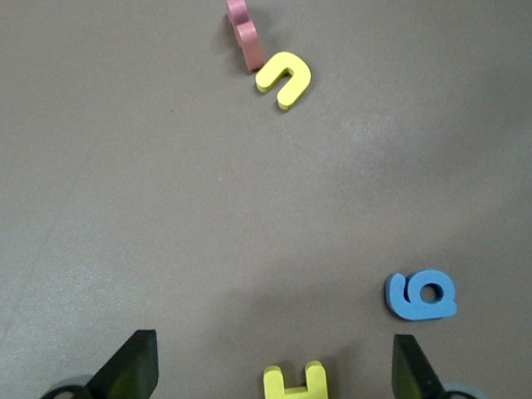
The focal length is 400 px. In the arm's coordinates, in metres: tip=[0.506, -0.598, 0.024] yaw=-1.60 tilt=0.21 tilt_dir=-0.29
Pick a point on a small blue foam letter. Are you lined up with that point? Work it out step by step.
Small blue foam letter: pixel (404, 298)
Spot straight below the gripper: (276, 337)
Error right in the picture ≈ 0.062 m
Error up in the picture ≈ 0.017 m
Picture right, in the arm's axes = (cos(yaw), sin(yaw)) = (cos(-1.60), sin(-1.60)) = (-0.029, -1.000)
Picture up, in the arm's axes = (-sin(yaw), cos(yaw)) = (1.000, -0.029)
Move = error right × picture right + error up × picture up = 0.062 × (-0.029, -1.000) + 0.017 × (1.000, -0.029) = (0.015, -0.062) m
Target = tip + move = (0.506, -0.598) + (0.015, -0.062) = (0.521, -0.660) m
Distance to move = √(0.015² + (-0.062)²) = 0.064 m
Lined up (within 0.02 m)? 0.064 ≥ 0.02, so no
